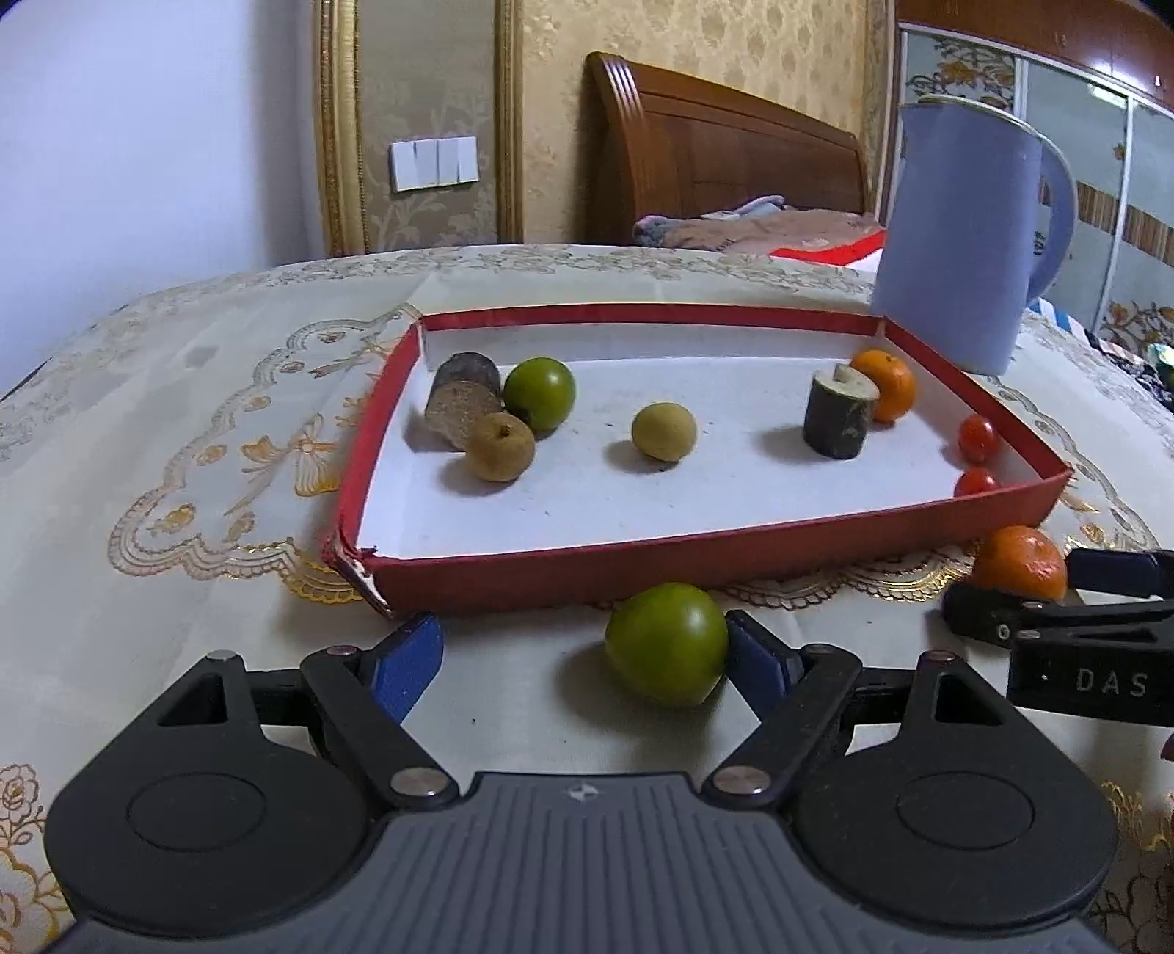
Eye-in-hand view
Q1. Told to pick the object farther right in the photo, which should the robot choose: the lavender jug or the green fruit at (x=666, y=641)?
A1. the lavender jug

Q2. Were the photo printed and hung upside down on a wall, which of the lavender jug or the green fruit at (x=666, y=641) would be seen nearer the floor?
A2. the lavender jug

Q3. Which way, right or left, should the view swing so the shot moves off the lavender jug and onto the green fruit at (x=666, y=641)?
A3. left

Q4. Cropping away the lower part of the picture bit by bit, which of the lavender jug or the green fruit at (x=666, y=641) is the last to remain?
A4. the lavender jug

